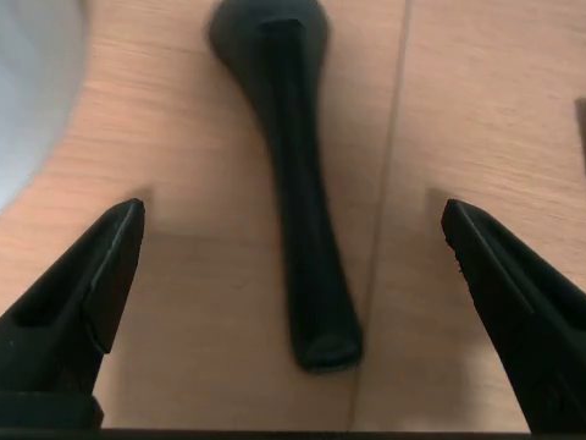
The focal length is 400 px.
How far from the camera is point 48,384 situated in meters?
0.066

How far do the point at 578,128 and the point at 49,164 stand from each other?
19.8 centimetres

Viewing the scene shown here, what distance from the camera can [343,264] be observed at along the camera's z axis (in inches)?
5.50

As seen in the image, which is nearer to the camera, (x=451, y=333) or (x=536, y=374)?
(x=536, y=374)

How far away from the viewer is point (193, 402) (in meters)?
0.127

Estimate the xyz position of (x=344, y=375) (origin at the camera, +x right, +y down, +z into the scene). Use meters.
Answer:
(0.017, 0.052, 0.134)

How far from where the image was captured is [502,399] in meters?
0.137

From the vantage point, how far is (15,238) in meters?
0.135

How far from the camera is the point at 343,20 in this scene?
6.26 inches

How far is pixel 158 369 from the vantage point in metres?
0.129

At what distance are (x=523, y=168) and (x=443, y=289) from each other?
0.055 m

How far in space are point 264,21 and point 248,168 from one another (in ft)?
0.173

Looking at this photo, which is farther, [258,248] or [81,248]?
[258,248]

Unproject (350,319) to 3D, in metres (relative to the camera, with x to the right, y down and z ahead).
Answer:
(0.018, 0.032, 0.130)

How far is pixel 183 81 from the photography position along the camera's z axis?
0.493 feet

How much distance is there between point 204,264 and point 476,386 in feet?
0.330

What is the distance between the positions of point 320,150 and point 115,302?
0.087m

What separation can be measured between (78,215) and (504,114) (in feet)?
0.537

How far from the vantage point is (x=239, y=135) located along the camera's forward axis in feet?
0.487

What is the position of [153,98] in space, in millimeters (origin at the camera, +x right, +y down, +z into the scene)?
(-53, -46, 148)
